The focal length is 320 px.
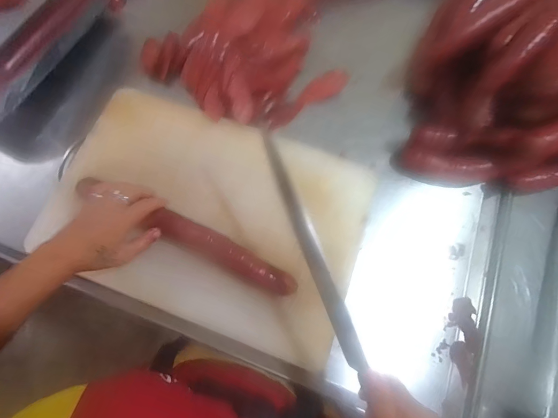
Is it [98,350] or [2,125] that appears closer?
[98,350]

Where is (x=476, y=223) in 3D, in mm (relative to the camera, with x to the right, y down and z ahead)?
(293, 21, 515)

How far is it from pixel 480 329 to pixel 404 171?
24.0 centimetres

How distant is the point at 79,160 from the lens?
0.474 meters

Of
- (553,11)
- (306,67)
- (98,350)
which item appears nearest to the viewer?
(98,350)

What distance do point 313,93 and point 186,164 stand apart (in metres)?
0.245

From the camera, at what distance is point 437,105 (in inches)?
21.49

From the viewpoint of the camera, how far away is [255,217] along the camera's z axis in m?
0.458

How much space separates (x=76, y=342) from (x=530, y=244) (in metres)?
0.648

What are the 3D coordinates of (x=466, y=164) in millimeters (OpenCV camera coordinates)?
(270, -65, 500)

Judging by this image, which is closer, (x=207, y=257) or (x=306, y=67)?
(x=207, y=257)

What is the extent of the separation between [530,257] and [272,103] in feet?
1.478

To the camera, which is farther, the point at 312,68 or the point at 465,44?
the point at 312,68

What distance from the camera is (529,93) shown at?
1.465 ft

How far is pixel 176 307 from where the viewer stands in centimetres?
42.6

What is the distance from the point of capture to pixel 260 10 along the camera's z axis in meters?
0.557

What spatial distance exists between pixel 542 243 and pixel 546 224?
3.0 cm

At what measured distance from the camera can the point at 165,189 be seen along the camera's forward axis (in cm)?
47.3

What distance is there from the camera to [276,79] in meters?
0.537

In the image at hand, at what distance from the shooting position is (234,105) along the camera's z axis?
0.505m

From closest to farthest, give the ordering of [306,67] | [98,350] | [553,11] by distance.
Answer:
[98,350], [553,11], [306,67]

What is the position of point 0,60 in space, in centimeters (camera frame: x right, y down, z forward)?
(-41.4, -22.1, 43.7)

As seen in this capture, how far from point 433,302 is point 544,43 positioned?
35.7 centimetres
